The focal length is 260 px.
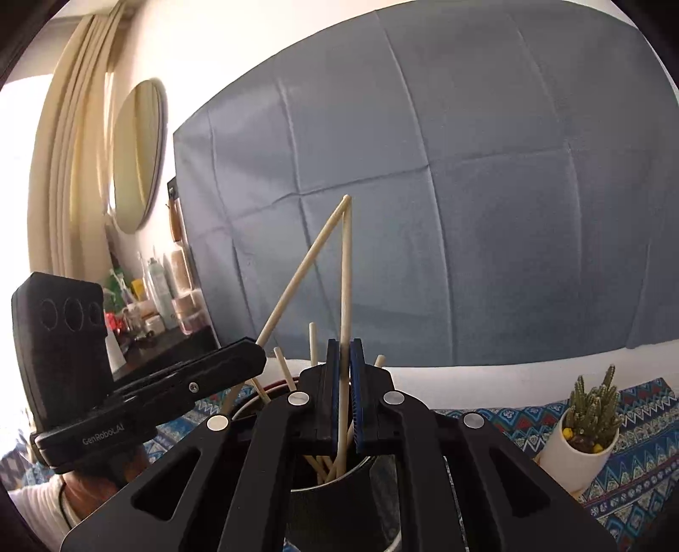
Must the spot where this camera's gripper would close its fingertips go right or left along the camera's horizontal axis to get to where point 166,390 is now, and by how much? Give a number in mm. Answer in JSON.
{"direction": "left", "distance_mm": 76}

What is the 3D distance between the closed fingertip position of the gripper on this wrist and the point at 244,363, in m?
0.049

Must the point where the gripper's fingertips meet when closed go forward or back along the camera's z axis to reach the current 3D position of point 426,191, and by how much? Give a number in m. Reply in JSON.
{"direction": "forward", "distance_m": 0.190}

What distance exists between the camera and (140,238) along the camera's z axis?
72.7 cm

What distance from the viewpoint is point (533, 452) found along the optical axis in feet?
0.593

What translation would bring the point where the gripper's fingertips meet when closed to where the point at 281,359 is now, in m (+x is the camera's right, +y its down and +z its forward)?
(-0.043, 0.019, 0.051)

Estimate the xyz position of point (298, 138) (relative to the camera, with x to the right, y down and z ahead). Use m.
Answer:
(-0.065, -0.234, 0.377)

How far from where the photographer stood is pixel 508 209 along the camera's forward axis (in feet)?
0.904

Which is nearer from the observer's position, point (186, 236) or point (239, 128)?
point (239, 128)

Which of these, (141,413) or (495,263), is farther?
(495,263)

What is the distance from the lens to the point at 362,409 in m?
0.076

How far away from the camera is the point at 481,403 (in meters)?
0.361

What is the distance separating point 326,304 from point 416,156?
274 millimetres

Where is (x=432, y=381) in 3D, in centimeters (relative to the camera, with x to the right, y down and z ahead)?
(15.6, 16.5, 39.5)

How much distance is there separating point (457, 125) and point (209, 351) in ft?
2.416

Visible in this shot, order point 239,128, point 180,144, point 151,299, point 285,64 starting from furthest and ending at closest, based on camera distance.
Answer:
point 151,299 > point 180,144 > point 239,128 > point 285,64

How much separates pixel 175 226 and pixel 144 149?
0.332m

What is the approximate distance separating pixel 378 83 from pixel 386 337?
39.6 centimetres

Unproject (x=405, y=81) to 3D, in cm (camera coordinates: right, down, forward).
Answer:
(9.3, -28.2, 27.9)

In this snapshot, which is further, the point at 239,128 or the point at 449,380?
the point at 239,128

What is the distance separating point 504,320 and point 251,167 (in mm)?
492

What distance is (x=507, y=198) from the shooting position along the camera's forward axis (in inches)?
10.70

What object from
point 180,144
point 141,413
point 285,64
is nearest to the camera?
point 141,413

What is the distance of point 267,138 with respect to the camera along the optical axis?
1.320 ft

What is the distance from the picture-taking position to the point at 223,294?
1.883 feet

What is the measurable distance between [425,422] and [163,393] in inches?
4.05

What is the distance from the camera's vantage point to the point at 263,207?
0.444 metres
